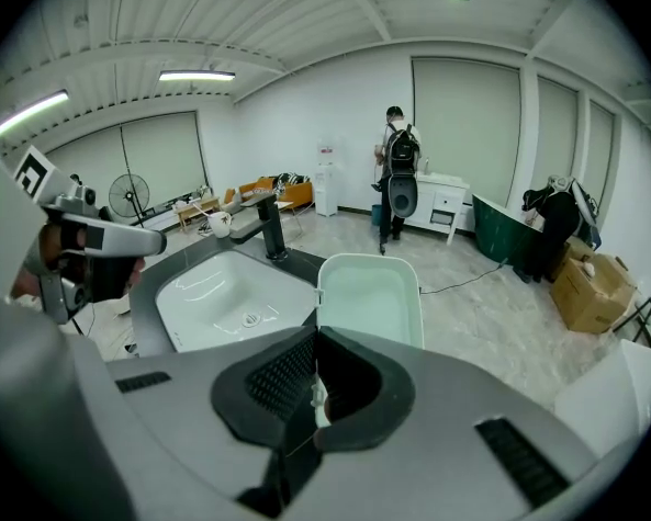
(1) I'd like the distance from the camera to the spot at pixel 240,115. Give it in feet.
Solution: roughly 9 feet
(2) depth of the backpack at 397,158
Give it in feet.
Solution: roughly 4 feet
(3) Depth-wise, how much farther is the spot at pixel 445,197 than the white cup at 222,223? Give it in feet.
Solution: roughly 3 feet
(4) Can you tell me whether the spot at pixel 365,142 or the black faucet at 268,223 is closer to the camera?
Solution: the black faucet at 268,223
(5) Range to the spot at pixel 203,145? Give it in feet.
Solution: roughly 9 feet
